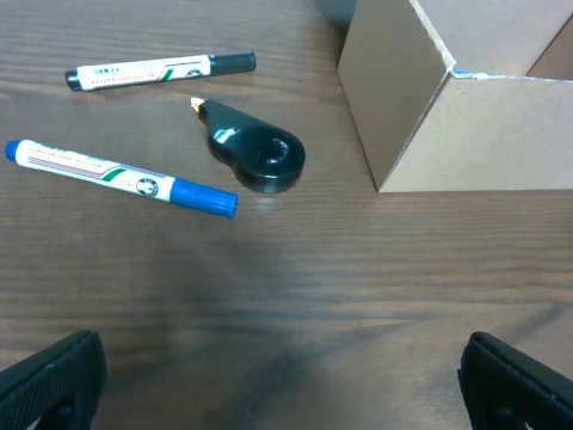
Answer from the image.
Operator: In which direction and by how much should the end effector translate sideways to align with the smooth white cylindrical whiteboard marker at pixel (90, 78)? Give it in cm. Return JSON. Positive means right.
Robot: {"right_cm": -13.2}
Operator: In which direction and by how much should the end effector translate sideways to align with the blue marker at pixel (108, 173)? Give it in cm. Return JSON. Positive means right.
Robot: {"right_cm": -10.0}
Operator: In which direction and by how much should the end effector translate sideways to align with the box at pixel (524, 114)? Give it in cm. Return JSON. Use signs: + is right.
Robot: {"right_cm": 13.5}
